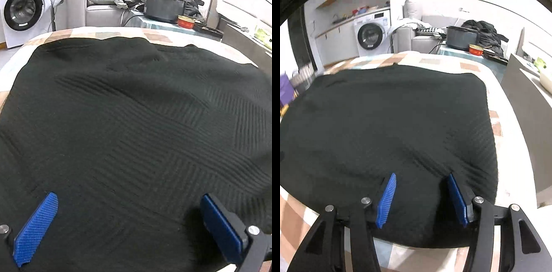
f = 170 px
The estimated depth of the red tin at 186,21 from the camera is ninety-five centimetres.
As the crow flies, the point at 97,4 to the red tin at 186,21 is one hundred eight centimetres.
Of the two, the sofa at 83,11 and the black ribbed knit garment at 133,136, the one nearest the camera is the black ribbed knit garment.
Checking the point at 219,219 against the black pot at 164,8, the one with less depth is the point at 219,219.
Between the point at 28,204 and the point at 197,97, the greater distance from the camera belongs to the point at 197,97.
